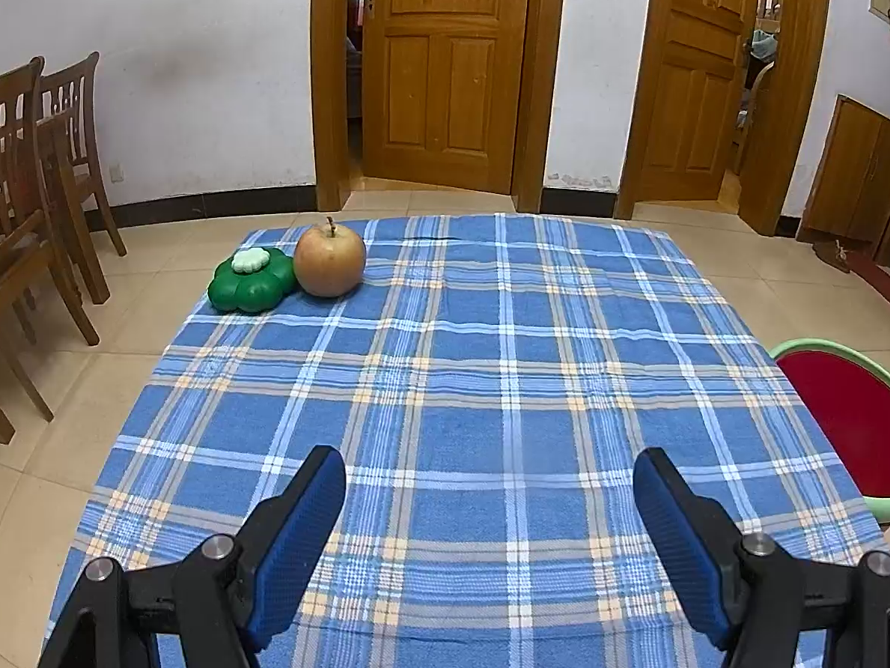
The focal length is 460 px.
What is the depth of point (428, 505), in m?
0.248
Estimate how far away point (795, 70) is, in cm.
165.2
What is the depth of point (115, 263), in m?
1.497
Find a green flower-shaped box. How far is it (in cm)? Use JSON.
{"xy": [260, 290], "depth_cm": 37.4}
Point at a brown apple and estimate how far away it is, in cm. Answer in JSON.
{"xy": [331, 255], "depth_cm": 37.7}
